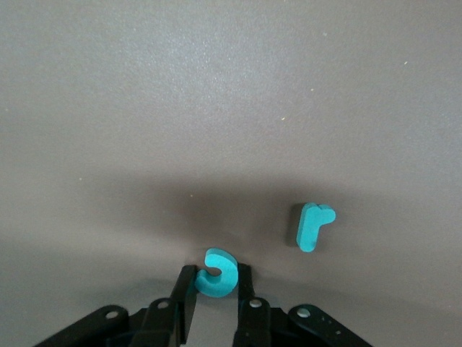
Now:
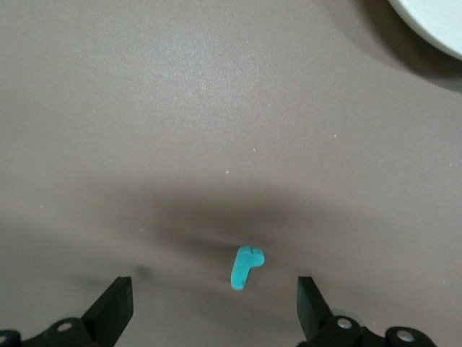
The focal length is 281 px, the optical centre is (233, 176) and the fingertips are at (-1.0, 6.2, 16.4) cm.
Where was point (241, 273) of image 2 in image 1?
[311, 232]
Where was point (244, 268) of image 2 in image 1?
[313, 226]
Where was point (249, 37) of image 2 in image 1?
out of view
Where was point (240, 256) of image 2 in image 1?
[307, 213]
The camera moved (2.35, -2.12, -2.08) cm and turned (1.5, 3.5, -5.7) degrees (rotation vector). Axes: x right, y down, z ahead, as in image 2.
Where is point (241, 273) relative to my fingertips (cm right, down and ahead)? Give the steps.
In image 1: (311, 232)
Lens distortion: small
Corrected for the turn = (311, 232) rotated by (-1.5, -3.5, 5.7) degrees = (287, 245)
Parallax in x = 287 - 241 = 46 px
Pixels from centre = 287 - 233 = 54 px
Depth = (focal length * move right - pixels from centre * move ahead) / parallax = (281 * 2.35 - 54 * (-2.08)) / 46 = (660.35 - (-112.32)) / 46 = 772.67 / 46 = 16.8 cm
Right of the camera = (x - centre x) * depth / focal length = (241 - 233) * 16.8 / 281 = 0.5 cm
Down from the camera = (y - centre y) * depth / focal length = (273 - 176) * 16.8 / 281 = 5.8 cm
From the fingertips = (right, down, depth) - fingertips = (0.5, 5.8, 16.8) - (-1.0, 6.2, 16.4) = (1.5, -0.4, 0.4) cm
If I closed now, would that point be between the fingertips? yes
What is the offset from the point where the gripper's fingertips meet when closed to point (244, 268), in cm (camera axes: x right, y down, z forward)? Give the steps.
In image 1: (313, 226)
Lens distortion: small
Corrected for the turn = (313, 226) rotated by (-1.5, -3.5, 5.7) degrees = (290, 240)
Parallax in x = 290 - 244 = 46 px
Pixels from centre = 290 - 233 = 57 px
Depth = (focal length * move right - pixels from centre * move ahead) / parallax = (281 * 2.35 - 57 * (-2.08)) / 46 = (660.35 - (-118.56)) / 46 = 778.91 / 46 = 16.9 cm
Right of the camera = (x - centre x) * depth / focal length = (244 - 233) * 16.9 / 281 = 0.7 cm
Down from the camera = (y - centre y) * depth / focal length = (268 - 176) * 16.9 / 281 = 5.5 cm
From the fingertips = (right, down, depth) - fingertips = (0.7, 5.5, 16.9) - (-1.0, 6.2, 16.4) = (1.7, -0.7, 0.5) cm
If I closed now, would that point be between the fingertips? maybe
